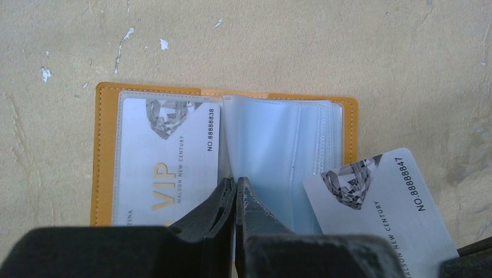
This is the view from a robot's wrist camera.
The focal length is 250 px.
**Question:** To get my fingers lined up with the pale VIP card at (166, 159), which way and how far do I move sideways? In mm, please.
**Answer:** 41 mm to the left

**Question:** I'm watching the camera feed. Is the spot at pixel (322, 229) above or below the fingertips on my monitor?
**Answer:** below

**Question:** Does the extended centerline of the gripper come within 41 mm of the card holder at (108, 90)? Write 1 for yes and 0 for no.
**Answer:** 0

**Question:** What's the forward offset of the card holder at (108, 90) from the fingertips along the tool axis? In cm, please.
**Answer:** 4.2 cm

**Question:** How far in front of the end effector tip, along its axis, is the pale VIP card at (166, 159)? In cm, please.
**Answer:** 1.0 cm

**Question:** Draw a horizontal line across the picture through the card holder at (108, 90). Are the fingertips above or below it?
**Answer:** below

